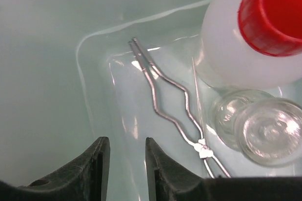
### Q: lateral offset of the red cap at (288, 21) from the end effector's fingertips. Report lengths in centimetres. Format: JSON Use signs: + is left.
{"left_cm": -5.2}

